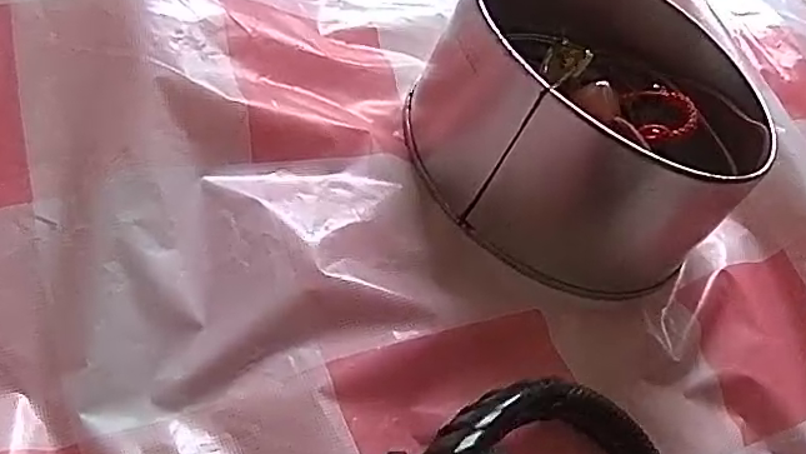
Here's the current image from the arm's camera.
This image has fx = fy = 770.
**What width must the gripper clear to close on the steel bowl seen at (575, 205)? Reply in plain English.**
The steel bowl seen at (575, 205) is roughly 8.6 cm across.

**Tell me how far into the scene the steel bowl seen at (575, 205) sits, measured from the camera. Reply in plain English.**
The camera is separated from the steel bowl seen at (575, 205) by 18.4 cm.

